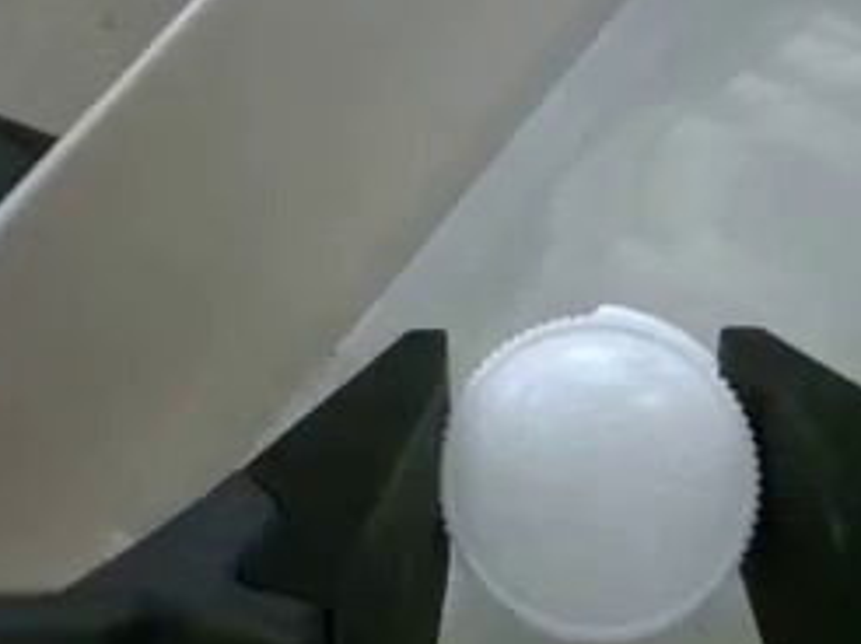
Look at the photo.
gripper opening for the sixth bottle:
1.0 inches
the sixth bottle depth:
3.4 inches
